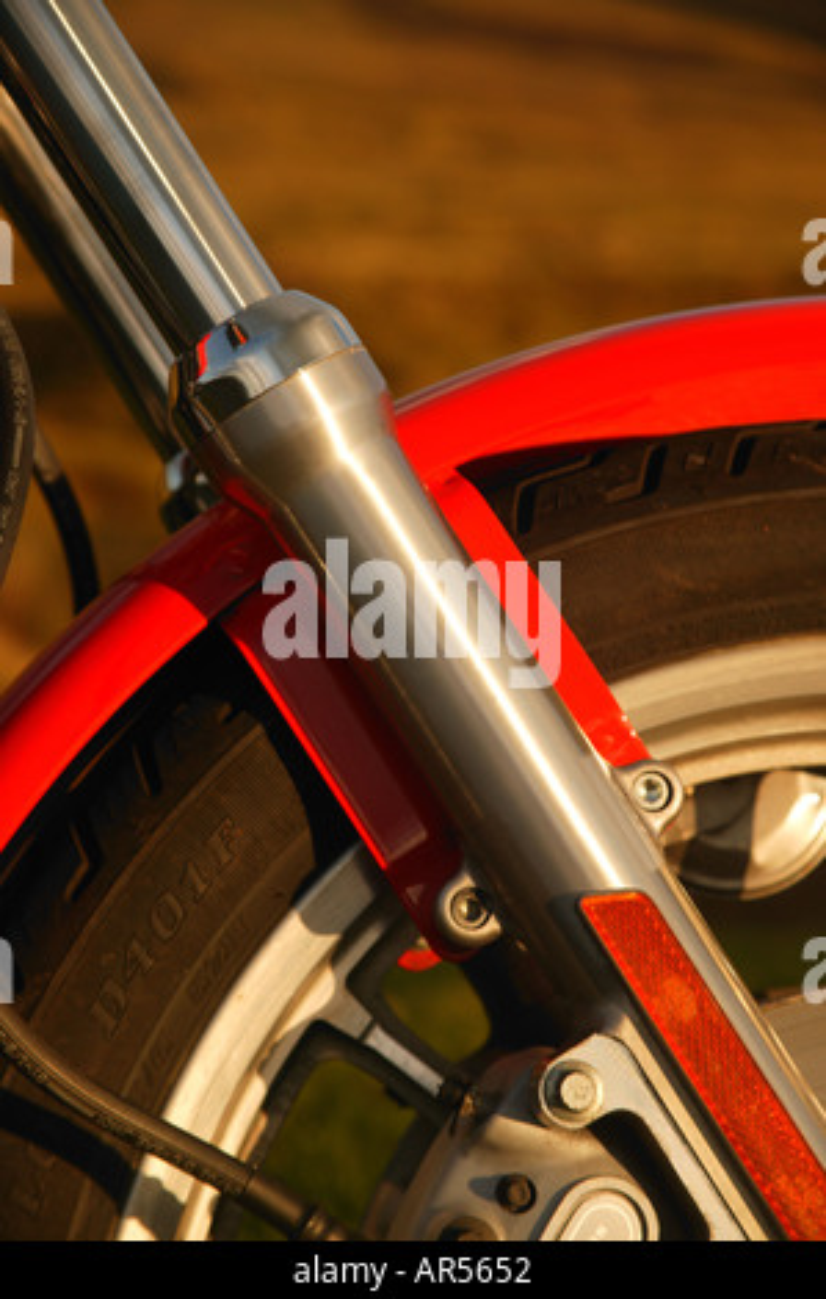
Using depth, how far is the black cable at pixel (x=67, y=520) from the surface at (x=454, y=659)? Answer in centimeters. Around 23.7 cm, point to point.
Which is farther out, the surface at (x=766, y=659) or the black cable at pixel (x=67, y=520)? The black cable at pixel (x=67, y=520) is deeper.
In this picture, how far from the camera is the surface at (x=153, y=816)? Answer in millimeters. I'd say 612 mm.
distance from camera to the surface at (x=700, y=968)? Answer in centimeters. I'd estimate 58.3 cm.
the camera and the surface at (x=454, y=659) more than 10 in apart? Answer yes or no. yes
